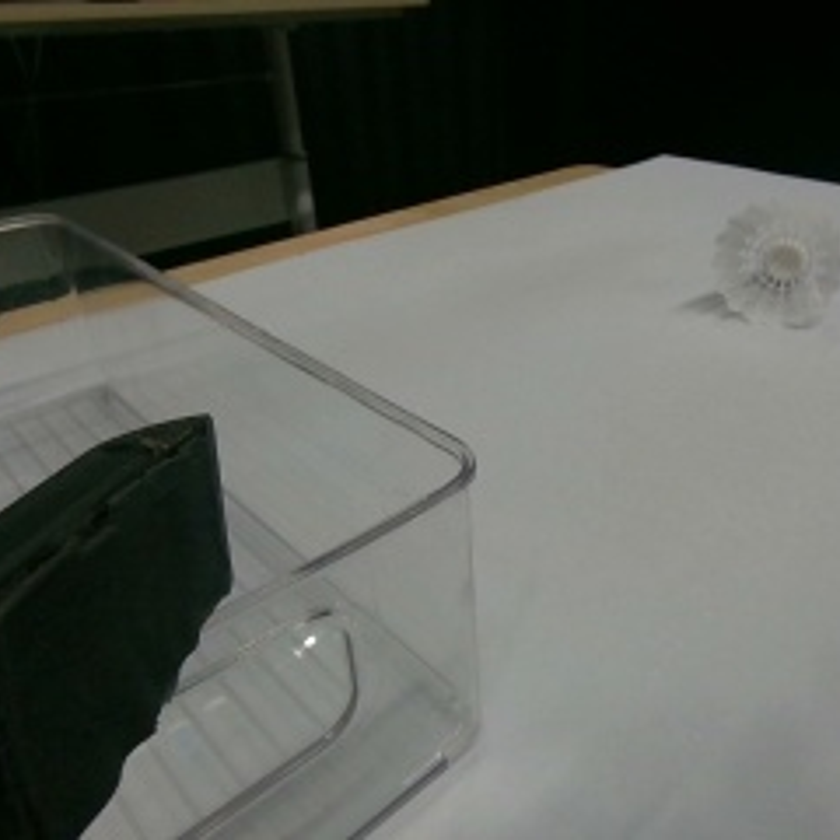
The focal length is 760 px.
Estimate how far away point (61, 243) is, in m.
0.298
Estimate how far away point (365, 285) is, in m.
0.436
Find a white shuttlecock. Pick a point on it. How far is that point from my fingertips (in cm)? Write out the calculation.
Where the fingertips would meet: at (593, 470), depth: about 11.4 cm
White shuttlecock: at (778, 257), depth: about 39.3 cm
Ahead = object depth - fingertip depth = 39.3 - 11.4 = 27.9 cm
Right of the fingertips: about 12.0 cm
Down from the fingertips: about -9.2 cm
Straight-line distance = sqrt(ahead^2 + right^2 + down^2) = sqrt(27.9^2 + 12.0^2 + (-9.2)^2) = 31.7 cm
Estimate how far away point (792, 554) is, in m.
0.239
